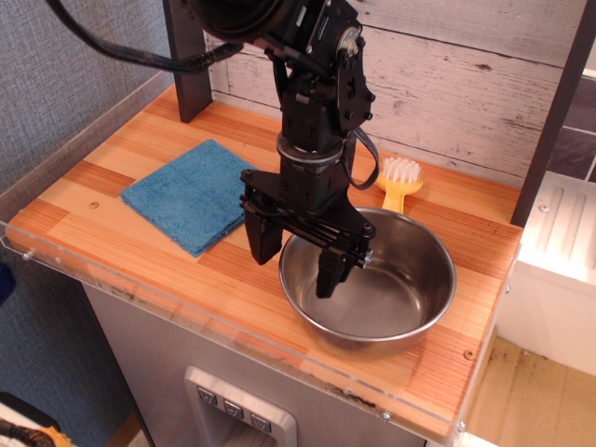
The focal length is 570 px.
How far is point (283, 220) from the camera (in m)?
0.381
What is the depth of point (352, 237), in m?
0.355
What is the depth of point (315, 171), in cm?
33.1
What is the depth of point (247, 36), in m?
0.226
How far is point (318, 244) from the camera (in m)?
0.373
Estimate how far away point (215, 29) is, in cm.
23.6
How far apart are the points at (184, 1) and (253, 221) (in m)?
0.168
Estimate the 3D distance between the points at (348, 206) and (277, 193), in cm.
4.8
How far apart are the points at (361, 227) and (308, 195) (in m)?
0.038
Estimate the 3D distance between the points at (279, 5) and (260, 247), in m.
0.206
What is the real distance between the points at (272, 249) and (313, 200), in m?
0.082
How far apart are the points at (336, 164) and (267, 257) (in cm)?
10.2
